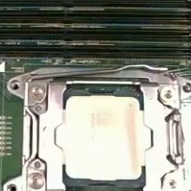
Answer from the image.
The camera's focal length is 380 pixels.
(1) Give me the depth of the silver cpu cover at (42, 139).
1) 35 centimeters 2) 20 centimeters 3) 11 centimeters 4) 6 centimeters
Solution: 2) 20 centimeters
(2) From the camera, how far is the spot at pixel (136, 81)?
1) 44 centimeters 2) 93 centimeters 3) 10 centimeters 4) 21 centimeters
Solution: 4) 21 centimeters
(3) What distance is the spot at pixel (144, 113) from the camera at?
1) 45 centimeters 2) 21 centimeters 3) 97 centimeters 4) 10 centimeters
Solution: 2) 21 centimeters
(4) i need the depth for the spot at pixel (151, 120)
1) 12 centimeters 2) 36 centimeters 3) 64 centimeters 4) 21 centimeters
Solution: 4) 21 centimeters
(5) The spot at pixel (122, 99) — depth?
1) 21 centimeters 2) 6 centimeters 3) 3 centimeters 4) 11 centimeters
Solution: 1) 21 centimeters
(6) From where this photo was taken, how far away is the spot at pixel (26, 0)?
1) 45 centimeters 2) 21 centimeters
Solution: 2) 21 centimeters
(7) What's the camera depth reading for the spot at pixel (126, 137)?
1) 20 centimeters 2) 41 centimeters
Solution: 1) 20 centimeters
